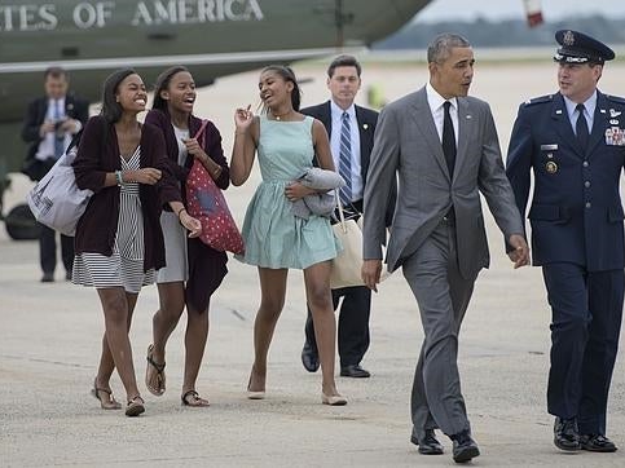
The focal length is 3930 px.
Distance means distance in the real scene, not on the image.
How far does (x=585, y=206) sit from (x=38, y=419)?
319cm

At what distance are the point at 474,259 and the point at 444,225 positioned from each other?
0.19 m

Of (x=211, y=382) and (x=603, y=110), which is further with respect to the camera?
(x=211, y=382)

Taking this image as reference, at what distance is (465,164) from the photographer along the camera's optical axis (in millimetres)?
16083

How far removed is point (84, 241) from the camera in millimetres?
18508

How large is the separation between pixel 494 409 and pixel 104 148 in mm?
2225

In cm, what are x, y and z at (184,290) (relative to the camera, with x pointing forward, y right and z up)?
(1934, -63, -28)

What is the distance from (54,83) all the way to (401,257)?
15.3 meters

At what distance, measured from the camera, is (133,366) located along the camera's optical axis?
20.0 meters

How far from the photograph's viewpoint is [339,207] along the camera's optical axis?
19908 millimetres

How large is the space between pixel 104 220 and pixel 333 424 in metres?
1.59

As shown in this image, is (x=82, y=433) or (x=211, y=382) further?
(x=211, y=382)

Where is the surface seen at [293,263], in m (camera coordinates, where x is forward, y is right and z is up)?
(19.02, -0.09, -0.14)

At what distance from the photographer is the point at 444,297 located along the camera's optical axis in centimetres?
1594

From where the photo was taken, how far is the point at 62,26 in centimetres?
3633

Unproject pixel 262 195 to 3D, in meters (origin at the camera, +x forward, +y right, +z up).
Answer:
(19.44, -0.25, 0.19)

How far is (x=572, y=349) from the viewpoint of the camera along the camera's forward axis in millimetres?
16117

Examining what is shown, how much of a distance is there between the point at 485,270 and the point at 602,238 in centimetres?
1499

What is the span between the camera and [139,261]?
18651 mm

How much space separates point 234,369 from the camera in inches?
855
